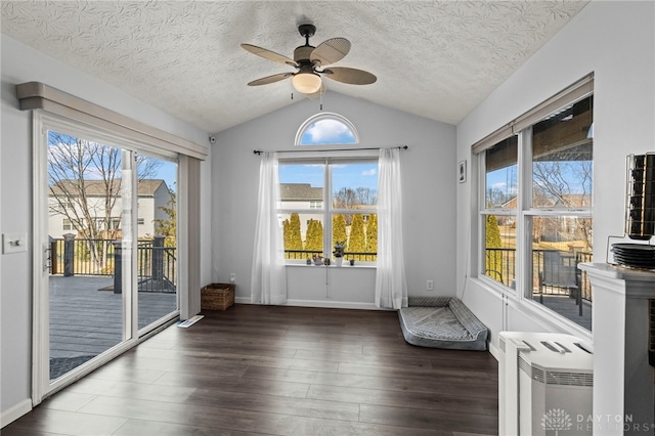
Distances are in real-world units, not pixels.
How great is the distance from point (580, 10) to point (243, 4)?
7.18 feet

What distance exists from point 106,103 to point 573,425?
3.90 m

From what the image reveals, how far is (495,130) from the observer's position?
309cm

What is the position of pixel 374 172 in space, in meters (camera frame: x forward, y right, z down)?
(4.63, 0.67, -0.66)

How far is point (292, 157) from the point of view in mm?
4672

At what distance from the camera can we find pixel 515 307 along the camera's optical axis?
2693mm

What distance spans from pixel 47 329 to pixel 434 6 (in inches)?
139

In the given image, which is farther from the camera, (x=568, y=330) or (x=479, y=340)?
(x=479, y=340)

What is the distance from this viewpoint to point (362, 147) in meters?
4.53

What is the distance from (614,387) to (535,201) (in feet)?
5.86

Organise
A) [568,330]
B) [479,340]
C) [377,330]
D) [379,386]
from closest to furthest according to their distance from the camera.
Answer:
[568,330], [379,386], [479,340], [377,330]

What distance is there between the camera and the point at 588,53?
1.77 metres

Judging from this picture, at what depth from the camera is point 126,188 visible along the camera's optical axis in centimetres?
320

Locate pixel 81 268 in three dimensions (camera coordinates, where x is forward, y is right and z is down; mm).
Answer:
(2686, -2063, 425)

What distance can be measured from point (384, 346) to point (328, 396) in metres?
1.07

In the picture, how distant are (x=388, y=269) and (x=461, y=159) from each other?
1743 mm

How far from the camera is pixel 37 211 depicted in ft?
7.36

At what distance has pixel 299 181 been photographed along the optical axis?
4789mm

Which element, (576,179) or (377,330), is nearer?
(576,179)

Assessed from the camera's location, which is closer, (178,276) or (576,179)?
(576,179)

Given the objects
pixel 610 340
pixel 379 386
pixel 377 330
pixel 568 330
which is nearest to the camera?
pixel 610 340

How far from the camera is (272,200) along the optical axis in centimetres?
462

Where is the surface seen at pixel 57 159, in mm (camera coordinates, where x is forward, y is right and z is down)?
(2482, -2090, -456)
